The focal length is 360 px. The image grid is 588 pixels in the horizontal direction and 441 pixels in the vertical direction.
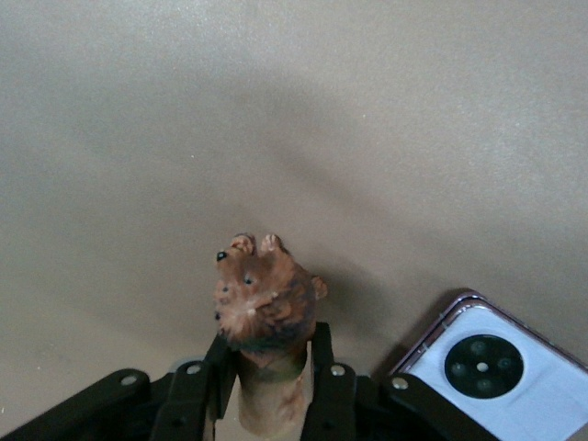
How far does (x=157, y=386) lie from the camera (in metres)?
0.117

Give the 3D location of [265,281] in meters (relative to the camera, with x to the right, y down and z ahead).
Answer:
(-0.009, 0.017, 0.105)

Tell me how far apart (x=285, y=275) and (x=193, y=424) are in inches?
1.81

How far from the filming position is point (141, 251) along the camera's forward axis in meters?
0.186

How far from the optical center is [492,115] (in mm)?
141

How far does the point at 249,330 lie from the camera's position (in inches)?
4.01

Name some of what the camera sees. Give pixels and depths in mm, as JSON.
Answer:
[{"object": "pale lavender phone", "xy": [496, 367], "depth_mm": 148}, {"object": "lion statue", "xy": [267, 302], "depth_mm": 102}]

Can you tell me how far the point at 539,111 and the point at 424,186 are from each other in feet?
0.168

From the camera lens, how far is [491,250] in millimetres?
154

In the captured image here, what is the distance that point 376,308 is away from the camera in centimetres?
17.0

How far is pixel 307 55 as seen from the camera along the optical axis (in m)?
0.149

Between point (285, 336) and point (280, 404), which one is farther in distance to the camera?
point (280, 404)

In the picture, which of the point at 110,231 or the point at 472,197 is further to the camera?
the point at 110,231

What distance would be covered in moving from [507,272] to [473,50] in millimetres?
93

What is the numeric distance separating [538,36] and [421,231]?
0.086 metres

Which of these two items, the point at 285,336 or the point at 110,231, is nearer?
the point at 285,336

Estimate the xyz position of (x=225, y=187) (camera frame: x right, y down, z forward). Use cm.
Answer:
(-3.4, -1.7, 16.9)

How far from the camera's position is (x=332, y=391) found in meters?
0.106
